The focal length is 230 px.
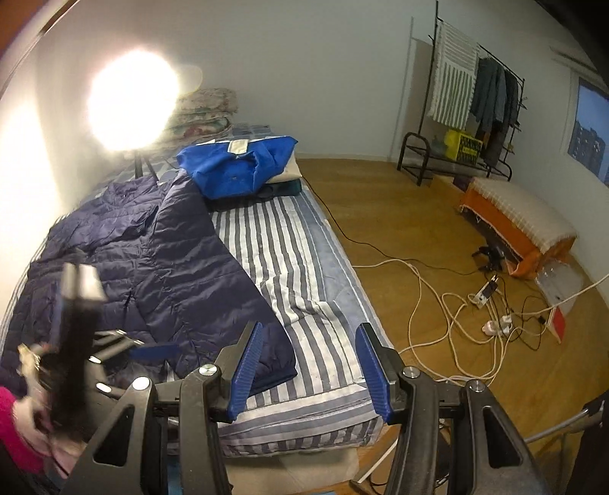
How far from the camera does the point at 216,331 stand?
0.940 feet

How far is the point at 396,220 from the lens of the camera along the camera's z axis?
3.989 ft

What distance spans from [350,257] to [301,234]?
1.711 feet

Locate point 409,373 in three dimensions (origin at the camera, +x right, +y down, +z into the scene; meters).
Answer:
(0.041, 0.043, 0.078)

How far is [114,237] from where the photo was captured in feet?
1.38

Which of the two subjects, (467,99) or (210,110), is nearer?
(210,110)

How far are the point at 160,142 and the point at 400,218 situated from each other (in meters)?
1.44

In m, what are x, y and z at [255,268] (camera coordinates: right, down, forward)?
(-0.084, 0.009, 0.406)

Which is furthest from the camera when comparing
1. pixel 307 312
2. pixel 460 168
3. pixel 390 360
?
pixel 460 168

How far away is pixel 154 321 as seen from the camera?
284 mm

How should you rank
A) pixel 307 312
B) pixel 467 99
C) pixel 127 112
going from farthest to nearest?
pixel 467 99, pixel 127 112, pixel 307 312

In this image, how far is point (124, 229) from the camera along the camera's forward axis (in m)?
0.44

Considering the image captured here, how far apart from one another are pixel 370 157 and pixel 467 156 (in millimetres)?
959

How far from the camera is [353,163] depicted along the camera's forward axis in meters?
1.87

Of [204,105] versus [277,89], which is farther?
[277,89]

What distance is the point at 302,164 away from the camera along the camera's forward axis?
175.9 cm

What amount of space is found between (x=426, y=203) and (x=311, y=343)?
1.48 metres

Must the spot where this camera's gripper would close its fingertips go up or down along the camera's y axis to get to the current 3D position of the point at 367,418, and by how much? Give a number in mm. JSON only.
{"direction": "down", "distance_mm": 147}

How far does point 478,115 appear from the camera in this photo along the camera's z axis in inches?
51.37

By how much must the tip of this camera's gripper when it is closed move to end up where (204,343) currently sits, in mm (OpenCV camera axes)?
(-128, 66, 143)

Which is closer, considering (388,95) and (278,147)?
(278,147)

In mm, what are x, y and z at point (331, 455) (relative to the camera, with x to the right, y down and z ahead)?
(62, 422, 388)

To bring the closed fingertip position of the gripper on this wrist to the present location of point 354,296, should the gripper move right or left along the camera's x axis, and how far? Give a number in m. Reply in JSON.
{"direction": "right", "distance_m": 0.082}

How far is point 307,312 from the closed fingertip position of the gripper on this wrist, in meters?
0.21

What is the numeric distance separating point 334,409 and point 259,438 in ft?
0.31

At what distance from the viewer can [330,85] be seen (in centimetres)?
148.0

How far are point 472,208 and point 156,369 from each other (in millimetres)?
1727
